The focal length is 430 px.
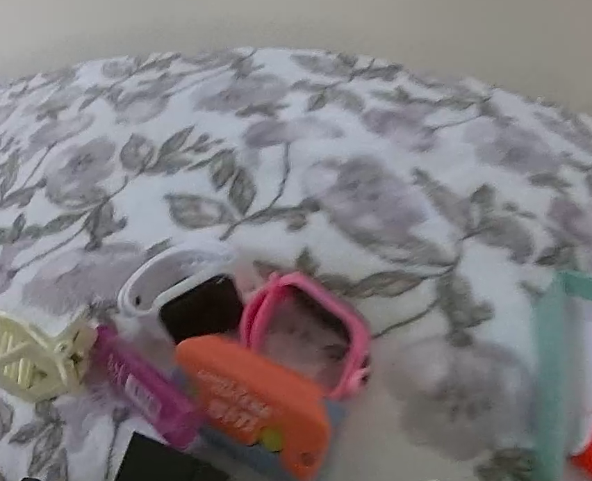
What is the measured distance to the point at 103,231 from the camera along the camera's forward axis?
249 mm

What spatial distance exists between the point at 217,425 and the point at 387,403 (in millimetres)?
73

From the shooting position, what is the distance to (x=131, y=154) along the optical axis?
300 millimetres

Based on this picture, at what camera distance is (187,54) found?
16.18 inches

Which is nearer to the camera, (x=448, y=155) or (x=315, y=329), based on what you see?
(x=315, y=329)

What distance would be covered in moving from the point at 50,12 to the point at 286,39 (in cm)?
30.8

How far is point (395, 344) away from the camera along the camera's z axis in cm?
18.9

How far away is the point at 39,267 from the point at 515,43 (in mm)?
437

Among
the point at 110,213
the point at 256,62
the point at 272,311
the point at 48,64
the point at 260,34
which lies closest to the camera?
the point at 272,311

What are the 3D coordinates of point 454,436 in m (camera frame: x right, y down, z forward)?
(0.071, 0.078, 0.160)

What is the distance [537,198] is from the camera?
0.819 feet

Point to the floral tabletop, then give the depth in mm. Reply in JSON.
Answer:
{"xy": [288, 179], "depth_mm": 263}

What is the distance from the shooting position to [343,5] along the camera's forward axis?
1.223 ft

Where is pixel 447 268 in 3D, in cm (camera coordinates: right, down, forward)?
(7.9, 1.1, 21.6)

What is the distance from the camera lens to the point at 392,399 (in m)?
0.172

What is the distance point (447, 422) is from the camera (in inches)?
6.46

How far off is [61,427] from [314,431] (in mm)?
125

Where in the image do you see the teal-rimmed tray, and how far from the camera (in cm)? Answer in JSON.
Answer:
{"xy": [545, 424], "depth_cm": 14.8}

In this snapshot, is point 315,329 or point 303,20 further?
point 303,20
